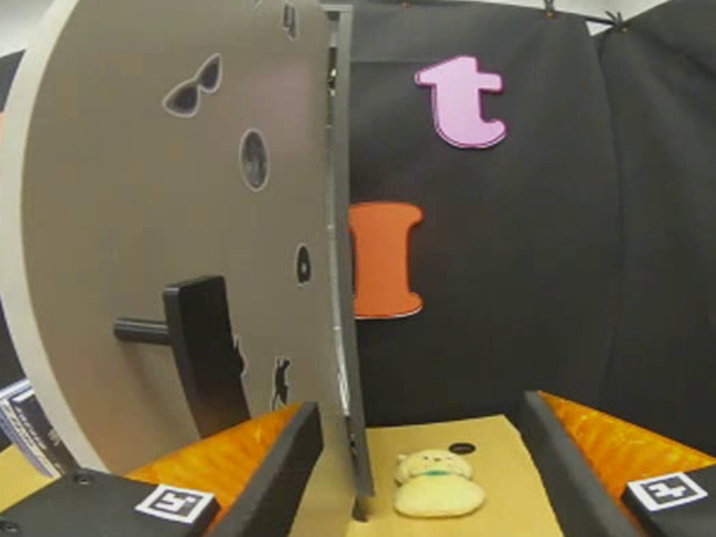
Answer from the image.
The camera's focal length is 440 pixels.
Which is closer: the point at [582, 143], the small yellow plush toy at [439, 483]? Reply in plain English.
In the comparison between the point at [582, 143] and the small yellow plush toy at [439, 483], the closer to the camera is the small yellow plush toy at [439, 483].
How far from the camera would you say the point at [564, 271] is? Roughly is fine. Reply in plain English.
Measured from the camera, the point at [564, 271] is 101cm away.
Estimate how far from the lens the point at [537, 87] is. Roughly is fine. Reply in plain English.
The scene depth at the point at [537, 87] is 96cm.
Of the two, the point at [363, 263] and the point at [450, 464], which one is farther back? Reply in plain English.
Of the point at [363, 263] and the point at [450, 464], the camera is farther from the point at [363, 263].
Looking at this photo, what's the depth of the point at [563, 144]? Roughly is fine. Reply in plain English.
Along the camera's viewing axis, the point at [563, 144] is 98cm out.
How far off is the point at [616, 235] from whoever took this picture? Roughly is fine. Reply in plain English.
The scene depth at the point at [616, 235] is 101cm.
